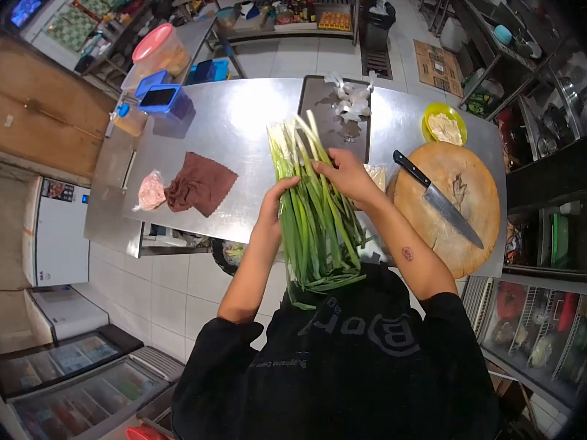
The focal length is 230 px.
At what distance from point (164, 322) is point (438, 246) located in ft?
5.801

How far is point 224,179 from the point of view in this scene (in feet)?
2.232

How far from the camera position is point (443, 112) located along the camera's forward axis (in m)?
0.583

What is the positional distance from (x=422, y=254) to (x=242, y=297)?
33.6cm

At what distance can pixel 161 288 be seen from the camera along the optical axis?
54.79 inches

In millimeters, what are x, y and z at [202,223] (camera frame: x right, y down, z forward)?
(-286, 9, 673)

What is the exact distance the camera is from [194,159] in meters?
0.691

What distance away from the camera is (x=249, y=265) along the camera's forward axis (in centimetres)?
42.5

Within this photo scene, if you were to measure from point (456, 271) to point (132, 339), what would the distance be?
6.809 ft

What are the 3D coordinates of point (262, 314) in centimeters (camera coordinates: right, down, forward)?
(-6.8, 21.4, 47.7)

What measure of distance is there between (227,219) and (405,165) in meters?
0.527

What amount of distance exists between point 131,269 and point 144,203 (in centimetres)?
107.0

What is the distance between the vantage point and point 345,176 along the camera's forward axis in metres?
0.369

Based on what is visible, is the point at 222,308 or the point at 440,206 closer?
the point at 222,308

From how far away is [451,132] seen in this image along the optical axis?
0.555 metres

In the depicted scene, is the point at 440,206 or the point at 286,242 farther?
the point at 440,206

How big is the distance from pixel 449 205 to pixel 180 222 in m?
0.815

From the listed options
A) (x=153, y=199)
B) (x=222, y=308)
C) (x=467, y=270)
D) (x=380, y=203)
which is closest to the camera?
(x=380, y=203)

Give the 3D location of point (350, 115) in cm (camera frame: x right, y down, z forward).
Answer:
(16.9, -30.2, 59.3)

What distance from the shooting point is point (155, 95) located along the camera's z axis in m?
0.616

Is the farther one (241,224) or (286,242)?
(241,224)

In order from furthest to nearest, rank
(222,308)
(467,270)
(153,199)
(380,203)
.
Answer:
(153,199) → (467,270) → (222,308) → (380,203)

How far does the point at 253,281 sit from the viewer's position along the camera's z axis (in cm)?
42.5
